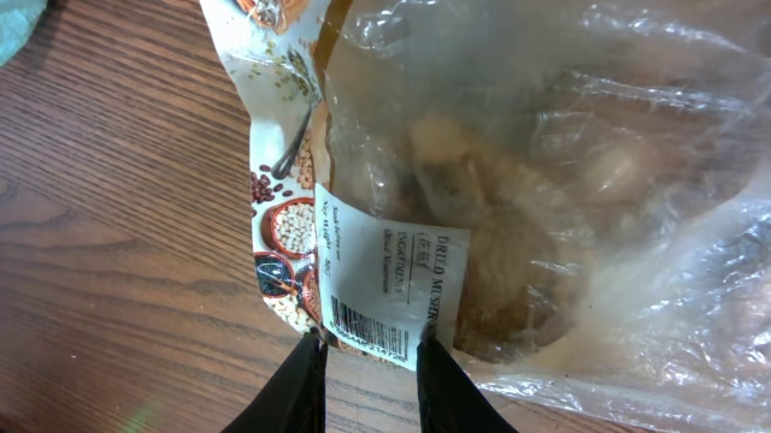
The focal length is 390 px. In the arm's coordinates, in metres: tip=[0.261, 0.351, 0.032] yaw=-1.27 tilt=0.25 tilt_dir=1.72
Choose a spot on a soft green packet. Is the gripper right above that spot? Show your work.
Soft green packet: at (19, 24)
Where the gripper would land: (411, 276)
Error right in the image ≈ -0.121 m
Error up in the image ≈ 0.076 m
Image right, in the arm's axes = (cos(yaw), sin(yaw)) = (cos(-1.27), sin(-1.27)) = (0.296, -0.955)
Image up, in the arm's axes = (-sin(yaw), cos(yaw)) = (0.955, 0.296)
Move = error right · image right + error up · image up = -0.121 · (0.296, -0.955) + 0.076 · (0.955, 0.296) = (0.037, 0.138) m
Goal = tip + move = (0.261, 0.351) + (0.037, 0.138) = (0.298, 0.489) m
Length of the move = √(0.037² + 0.138²) = 0.143 m
Lined up (within 0.02 m)? 0.143 ≥ 0.02, so no
